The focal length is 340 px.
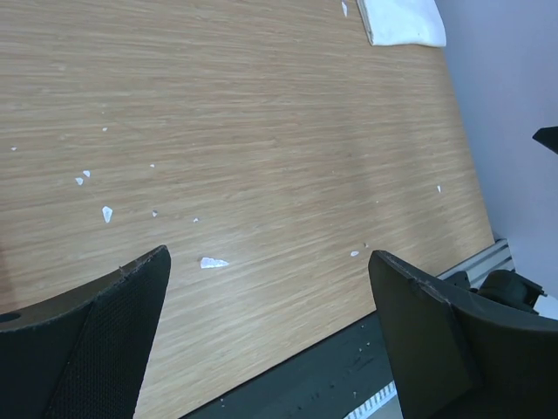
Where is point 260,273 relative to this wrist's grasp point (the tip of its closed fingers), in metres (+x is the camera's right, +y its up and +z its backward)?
(-0.021, -0.060, -0.281)

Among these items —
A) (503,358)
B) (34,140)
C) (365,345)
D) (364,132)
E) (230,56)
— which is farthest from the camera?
(364,132)

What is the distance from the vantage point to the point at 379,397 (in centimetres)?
50.1

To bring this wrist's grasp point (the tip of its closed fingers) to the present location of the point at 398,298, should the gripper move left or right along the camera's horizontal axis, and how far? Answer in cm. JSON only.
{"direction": "right", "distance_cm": 4.3}

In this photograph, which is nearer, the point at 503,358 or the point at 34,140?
the point at 503,358

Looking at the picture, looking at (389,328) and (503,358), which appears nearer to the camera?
(503,358)

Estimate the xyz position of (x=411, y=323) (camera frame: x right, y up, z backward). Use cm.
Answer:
(4.0, -3.4, -10.4)

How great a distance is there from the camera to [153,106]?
38.9 centimetres

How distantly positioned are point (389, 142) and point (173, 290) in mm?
445

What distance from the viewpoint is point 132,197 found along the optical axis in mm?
362

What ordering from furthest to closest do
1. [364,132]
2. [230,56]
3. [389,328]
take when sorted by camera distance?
[364,132]
[230,56]
[389,328]

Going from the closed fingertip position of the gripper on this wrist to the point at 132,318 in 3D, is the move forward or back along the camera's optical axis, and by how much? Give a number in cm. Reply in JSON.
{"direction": "back", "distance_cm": 4.1}

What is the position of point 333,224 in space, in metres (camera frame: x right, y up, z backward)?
(0.080, -0.020, -0.509)

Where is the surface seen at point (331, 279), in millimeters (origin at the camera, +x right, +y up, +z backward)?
(74, -98, -491)

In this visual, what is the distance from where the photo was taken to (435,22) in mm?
737

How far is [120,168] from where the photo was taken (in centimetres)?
36.0

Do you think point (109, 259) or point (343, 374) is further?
point (343, 374)

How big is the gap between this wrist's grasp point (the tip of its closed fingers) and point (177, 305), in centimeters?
25.9

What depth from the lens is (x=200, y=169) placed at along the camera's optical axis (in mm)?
409

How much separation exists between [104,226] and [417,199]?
51.8 centimetres

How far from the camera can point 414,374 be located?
103mm

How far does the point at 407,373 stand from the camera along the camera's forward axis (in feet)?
0.355

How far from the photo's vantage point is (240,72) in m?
0.462

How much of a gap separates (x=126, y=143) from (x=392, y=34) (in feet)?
1.799

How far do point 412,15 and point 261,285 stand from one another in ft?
2.083

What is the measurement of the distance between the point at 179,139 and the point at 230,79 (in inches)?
4.58

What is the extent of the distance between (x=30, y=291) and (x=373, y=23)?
0.662 meters
